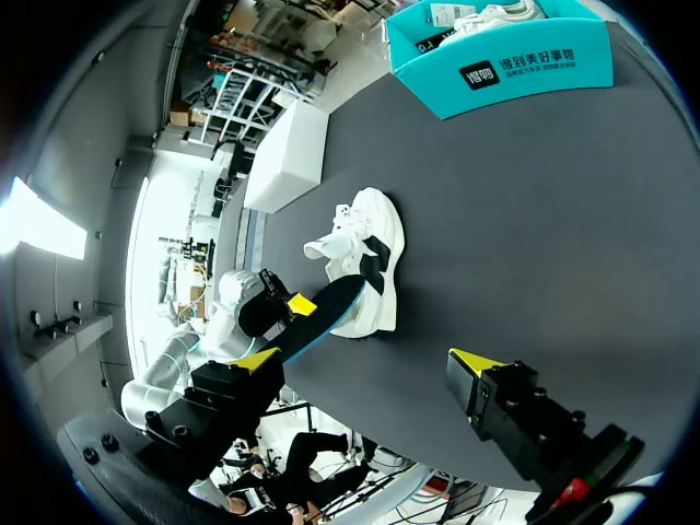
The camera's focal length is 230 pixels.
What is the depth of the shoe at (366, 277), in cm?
43.2
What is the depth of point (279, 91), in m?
2.63
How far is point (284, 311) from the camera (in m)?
0.38
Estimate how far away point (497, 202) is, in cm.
30.1
